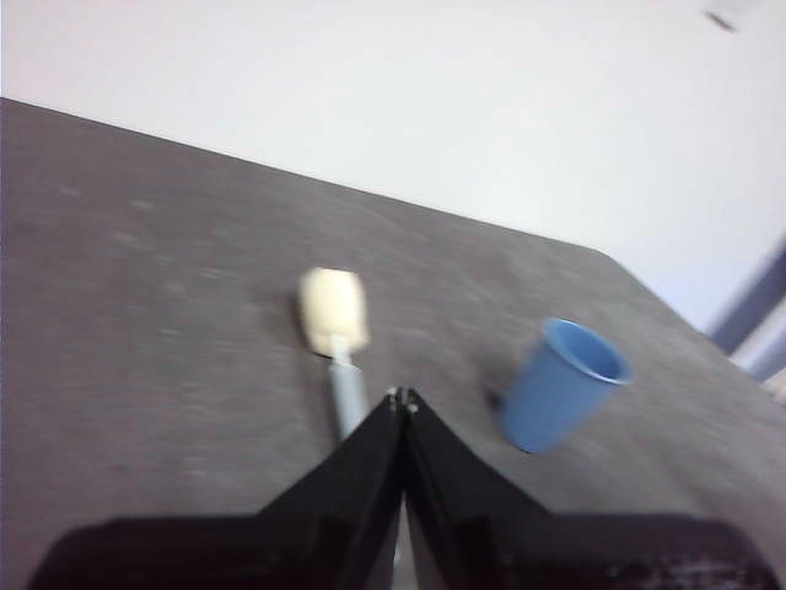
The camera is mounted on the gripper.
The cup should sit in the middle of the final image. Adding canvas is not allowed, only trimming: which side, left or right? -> left
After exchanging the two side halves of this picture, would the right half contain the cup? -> no
